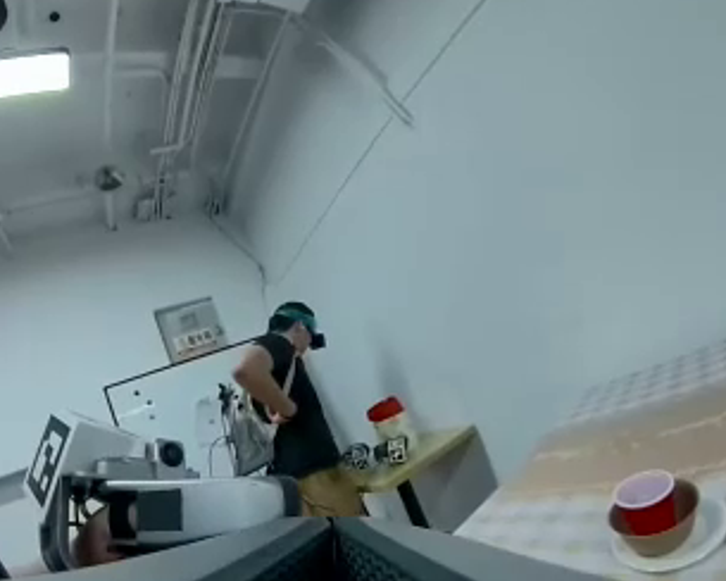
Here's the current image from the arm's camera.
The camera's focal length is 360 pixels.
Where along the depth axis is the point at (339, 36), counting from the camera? The point at (339, 36) sits about 177.9 centimeters away.
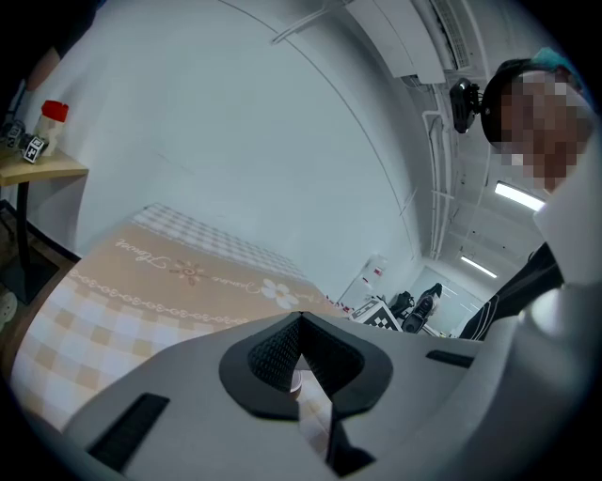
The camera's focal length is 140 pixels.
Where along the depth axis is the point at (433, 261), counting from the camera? The point at (433, 261) sits about 356.6 centimeters away.
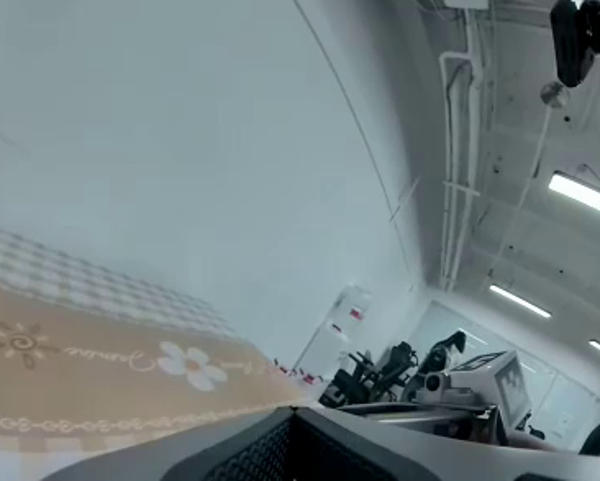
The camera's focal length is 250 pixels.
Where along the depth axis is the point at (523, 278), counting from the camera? The point at (523, 278) sits about 381.9 centimeters away.
